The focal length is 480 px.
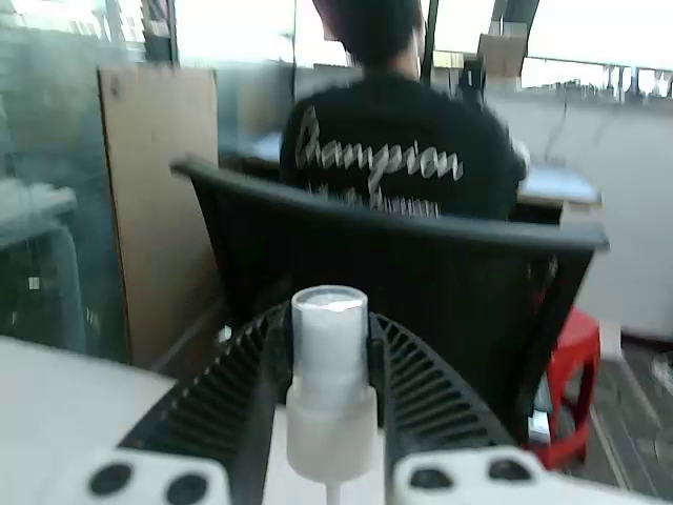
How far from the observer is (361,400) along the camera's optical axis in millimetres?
130

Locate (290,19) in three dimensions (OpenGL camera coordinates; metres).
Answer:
(-0.155, 0.868, -1.827)

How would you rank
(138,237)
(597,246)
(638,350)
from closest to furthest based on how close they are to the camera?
(597,246) < (138,237) < (638,350)

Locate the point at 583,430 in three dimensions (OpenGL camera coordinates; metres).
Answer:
(0.694, -0.506, -1.322)

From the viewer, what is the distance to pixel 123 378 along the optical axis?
0.524 metres

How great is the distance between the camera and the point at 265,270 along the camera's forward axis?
1.942ft

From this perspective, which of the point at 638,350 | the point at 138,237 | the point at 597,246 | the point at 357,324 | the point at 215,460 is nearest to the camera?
the point at 215,460

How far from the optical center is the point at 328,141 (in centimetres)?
78.0

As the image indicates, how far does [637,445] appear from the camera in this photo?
142.4 cm

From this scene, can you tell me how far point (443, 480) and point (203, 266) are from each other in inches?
51.58

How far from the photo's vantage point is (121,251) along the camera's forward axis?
1.022 meters

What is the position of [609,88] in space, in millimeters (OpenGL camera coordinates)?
(1068, 609, -1840)

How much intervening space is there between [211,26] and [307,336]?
1.404 meters

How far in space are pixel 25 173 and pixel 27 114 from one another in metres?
0.100

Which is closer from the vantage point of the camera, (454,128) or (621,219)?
(454,128)

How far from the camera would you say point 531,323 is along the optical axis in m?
0.515

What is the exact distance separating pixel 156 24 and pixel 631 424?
1.765m

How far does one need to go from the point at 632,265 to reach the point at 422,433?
7.399 ft

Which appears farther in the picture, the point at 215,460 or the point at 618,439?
the point at 618,439

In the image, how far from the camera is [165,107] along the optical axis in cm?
110.7

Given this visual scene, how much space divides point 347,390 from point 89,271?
98.9 cm

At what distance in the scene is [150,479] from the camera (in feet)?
0.240

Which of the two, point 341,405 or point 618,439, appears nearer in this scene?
point 341,405
